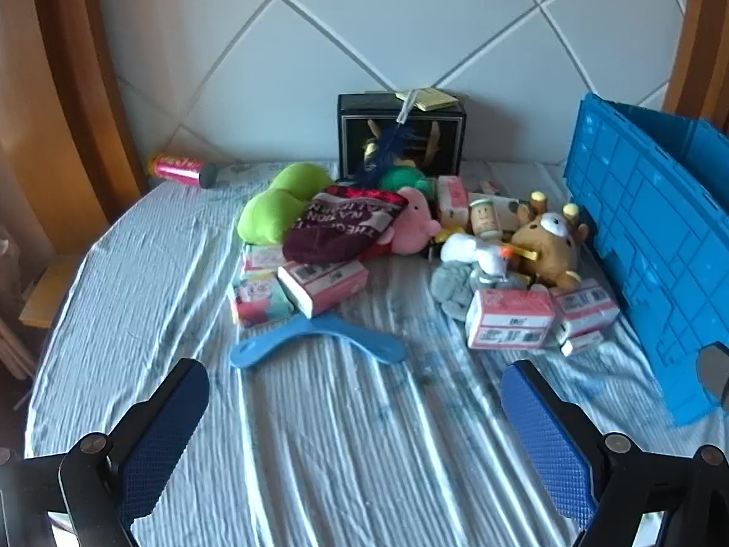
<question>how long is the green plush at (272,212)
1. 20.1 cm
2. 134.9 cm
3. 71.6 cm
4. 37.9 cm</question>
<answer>1</answer>
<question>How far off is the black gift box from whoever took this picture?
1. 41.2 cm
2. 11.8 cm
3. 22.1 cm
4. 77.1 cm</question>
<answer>4</answer>
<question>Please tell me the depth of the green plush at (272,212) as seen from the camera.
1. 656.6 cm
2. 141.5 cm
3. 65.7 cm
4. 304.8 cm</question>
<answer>3</answer>
